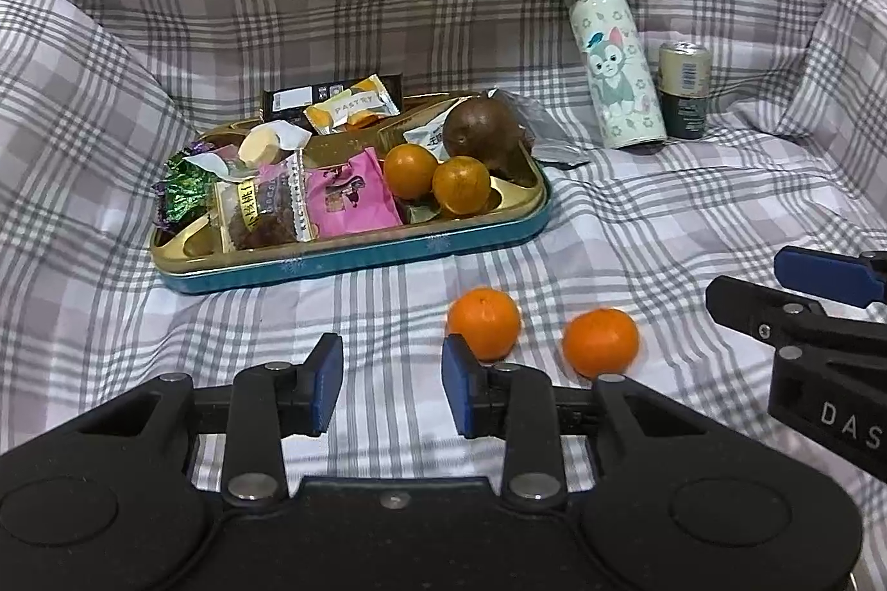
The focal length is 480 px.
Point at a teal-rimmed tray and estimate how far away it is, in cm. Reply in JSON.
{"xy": [353, 258], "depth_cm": 32.4}
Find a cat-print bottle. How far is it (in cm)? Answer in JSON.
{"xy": [616, 63], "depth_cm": 39.2}
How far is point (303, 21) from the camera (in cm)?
44.1
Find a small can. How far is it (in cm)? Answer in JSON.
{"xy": [685, 88], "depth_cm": 39.7}
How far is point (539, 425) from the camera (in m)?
0.078
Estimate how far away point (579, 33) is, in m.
0.418
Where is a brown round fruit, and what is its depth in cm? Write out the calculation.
Location: (481, 130)
Edge pixels: (446, 118), (520, 142)
Span in pixels = sqrt((520 - 446)^2 + (142 - 118)^2) = 78 px
Real span ≈ 6.1 cm
Distance from the camera = focal length * real span / span in pixels = 480 * 6.1 / 78 = 37.5 cm
